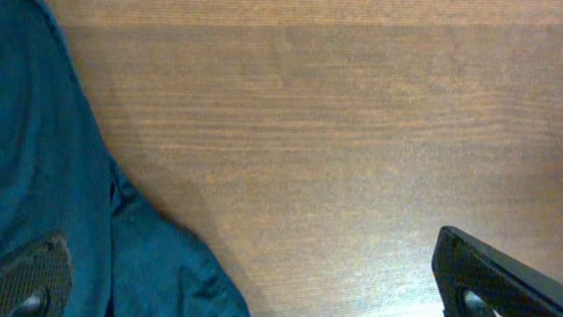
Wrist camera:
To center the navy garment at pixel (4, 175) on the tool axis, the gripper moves 0.178 m to the left and 0.082 m down.
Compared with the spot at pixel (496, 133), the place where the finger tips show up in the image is lower.
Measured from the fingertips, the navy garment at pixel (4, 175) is 0.246 m away.
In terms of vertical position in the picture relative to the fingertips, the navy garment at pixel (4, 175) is further up.
